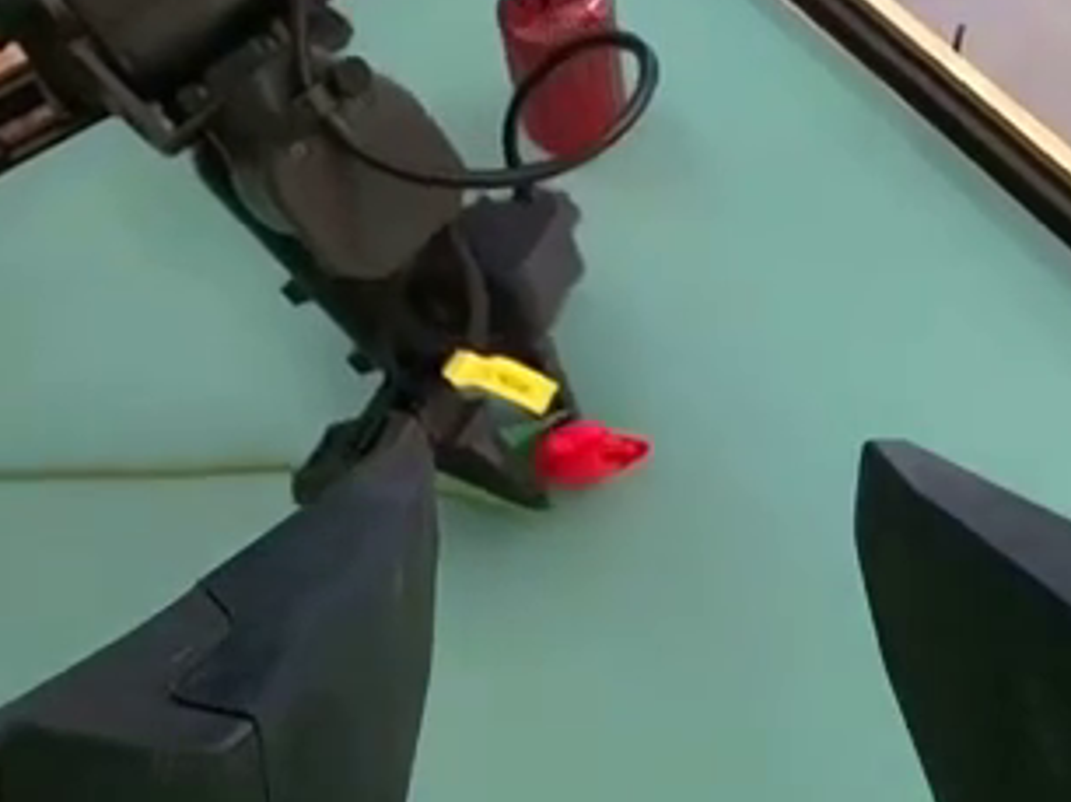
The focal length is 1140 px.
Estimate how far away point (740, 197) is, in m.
0.600
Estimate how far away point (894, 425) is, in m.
0.522
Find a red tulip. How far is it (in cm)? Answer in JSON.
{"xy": [593, 453], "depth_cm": 50.2}
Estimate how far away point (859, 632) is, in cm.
47.5
